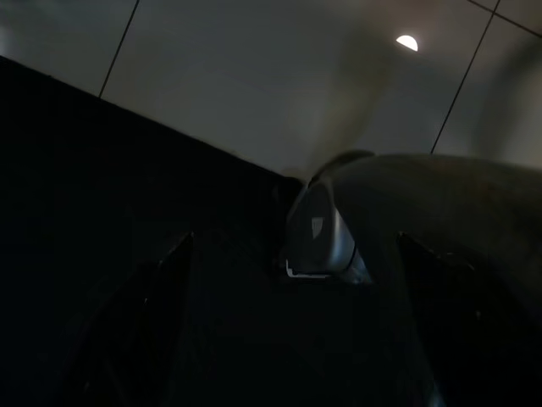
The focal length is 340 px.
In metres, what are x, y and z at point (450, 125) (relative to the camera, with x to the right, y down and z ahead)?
(0.338, -0.147, 0.634)

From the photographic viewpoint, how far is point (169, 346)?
82 mm

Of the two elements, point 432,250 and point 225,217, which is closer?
point 432,250

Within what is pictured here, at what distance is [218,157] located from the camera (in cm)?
56.3

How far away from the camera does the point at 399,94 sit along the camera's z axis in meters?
0.619

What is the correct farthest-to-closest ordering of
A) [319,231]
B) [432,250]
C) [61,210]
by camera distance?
[61,210]
[319,231]
[432,250]

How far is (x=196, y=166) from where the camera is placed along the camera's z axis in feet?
1.821

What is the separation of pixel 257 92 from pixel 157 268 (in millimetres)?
543

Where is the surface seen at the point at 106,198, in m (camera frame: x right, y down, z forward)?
(-0.263, -0.008, 0.538)

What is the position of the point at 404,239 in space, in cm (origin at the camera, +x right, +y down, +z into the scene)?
(3.9, 1.0, 10.0)

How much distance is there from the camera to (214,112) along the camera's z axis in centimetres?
57.5

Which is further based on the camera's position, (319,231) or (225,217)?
(225,217)

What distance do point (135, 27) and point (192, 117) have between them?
0.175m

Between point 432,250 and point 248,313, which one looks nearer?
point 432,250

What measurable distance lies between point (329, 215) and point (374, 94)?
437 mm

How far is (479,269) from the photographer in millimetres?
78

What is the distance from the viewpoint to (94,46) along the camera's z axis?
552 millimetres

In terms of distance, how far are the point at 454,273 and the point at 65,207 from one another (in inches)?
22.98

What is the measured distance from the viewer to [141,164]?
545mm

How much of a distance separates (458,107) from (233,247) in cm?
49.4

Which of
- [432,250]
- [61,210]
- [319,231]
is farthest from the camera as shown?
[61,210]

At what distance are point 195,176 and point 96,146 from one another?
0.163 meters

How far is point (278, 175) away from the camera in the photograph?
1.891 feet
